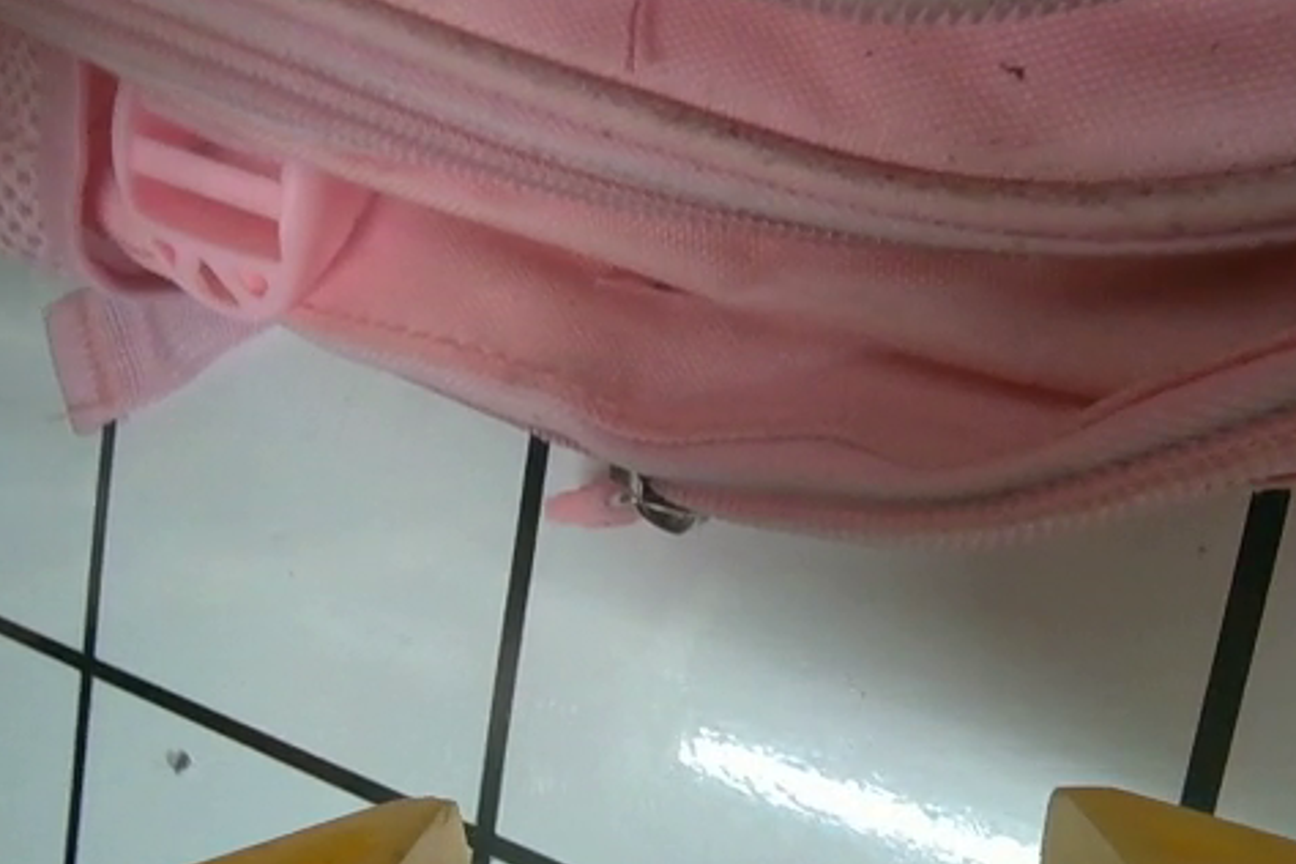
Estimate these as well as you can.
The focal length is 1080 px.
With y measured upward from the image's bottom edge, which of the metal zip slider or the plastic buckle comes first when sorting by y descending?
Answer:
the plastic buckle
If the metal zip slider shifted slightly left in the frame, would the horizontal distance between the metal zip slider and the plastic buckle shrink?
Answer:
yes
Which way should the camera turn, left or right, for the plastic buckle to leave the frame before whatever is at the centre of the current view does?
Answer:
right
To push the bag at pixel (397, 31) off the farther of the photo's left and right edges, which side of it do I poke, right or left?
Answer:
left
